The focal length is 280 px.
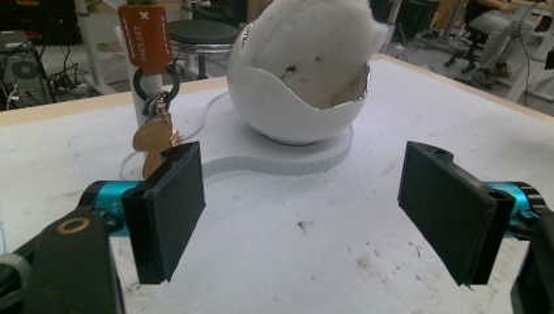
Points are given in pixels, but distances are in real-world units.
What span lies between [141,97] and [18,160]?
14.7cm

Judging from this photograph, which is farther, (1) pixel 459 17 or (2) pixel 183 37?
(1) pixel 459 17

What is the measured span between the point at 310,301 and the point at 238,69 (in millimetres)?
184

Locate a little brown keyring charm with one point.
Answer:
[156,139]

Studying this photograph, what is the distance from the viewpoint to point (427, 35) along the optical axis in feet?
12.399

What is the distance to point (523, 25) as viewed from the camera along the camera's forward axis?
259.4 cm

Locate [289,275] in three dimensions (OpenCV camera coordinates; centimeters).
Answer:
(0.8, 7.7, 18.5)

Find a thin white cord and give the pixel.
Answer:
(205, 114)

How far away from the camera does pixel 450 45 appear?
3.557 meters

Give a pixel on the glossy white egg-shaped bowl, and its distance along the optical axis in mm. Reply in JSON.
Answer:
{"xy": [288, 109], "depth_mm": 233}

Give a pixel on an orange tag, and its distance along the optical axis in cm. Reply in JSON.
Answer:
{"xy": [144, 39], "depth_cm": 16.3}

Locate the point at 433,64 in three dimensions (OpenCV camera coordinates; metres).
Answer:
(1.732, -1.026, 3.132)

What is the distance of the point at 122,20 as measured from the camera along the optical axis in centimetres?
15.9

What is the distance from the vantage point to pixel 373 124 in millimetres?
373

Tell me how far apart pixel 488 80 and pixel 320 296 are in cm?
350.0

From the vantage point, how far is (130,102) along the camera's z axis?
35.0 cm

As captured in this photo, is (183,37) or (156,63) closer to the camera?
(156,63)

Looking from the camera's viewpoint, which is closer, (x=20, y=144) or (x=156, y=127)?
(x=156, y=127)

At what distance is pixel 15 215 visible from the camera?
0.195 meters

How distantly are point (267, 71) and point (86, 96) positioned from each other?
1.688 meters

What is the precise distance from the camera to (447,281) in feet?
0.643
